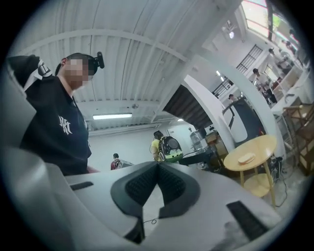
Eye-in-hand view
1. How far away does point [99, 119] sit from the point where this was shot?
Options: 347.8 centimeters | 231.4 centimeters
231.4 centimeters
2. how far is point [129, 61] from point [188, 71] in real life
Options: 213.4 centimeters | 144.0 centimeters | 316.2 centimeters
144.0 centimeters
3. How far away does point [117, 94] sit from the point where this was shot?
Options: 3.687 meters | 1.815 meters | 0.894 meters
1.815 meters
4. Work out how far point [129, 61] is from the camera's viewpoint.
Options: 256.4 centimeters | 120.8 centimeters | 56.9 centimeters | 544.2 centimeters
120.8 centimeters
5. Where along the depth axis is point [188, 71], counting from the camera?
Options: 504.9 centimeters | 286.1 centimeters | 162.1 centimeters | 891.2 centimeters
162.1 centimeters
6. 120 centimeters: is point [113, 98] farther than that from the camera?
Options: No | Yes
Yes
